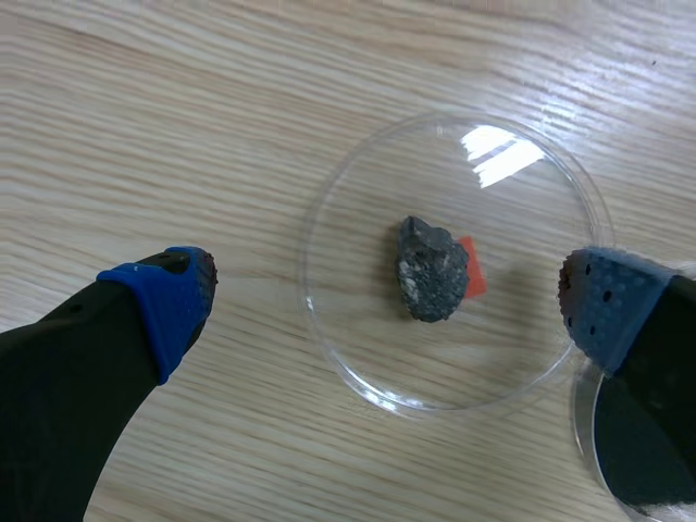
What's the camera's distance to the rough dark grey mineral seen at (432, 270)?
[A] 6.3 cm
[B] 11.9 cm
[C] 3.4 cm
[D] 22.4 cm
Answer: B
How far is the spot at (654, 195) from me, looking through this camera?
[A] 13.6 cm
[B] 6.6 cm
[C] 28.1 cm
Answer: A
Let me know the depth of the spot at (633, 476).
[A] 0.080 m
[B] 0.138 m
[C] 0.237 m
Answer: B
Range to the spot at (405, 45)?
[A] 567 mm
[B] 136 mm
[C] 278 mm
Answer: B
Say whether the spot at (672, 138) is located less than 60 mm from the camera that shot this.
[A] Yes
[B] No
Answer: B
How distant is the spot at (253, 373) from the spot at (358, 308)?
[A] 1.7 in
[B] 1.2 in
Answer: A
